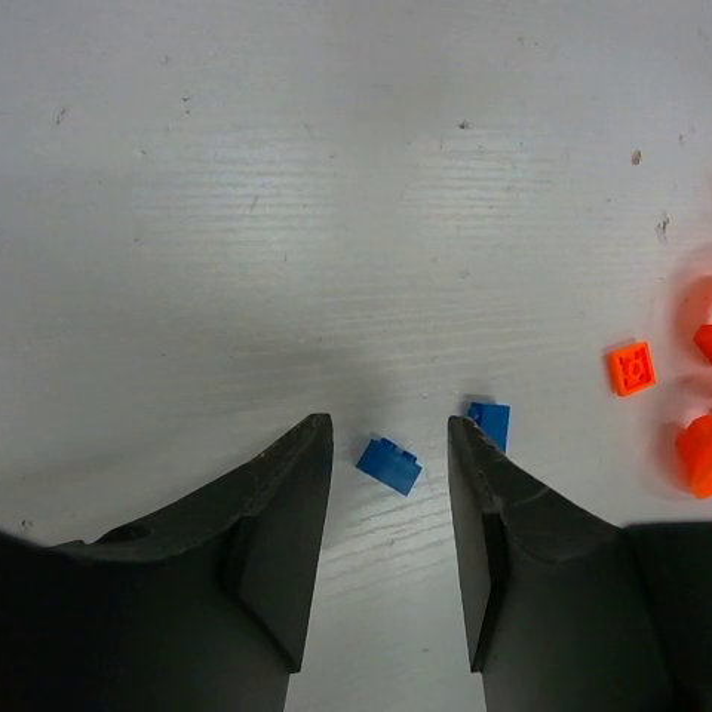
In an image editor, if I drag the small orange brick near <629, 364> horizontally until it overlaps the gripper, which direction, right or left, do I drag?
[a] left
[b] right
a
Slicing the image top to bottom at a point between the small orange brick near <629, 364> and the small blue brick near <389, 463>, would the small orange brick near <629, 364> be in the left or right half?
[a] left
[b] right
b
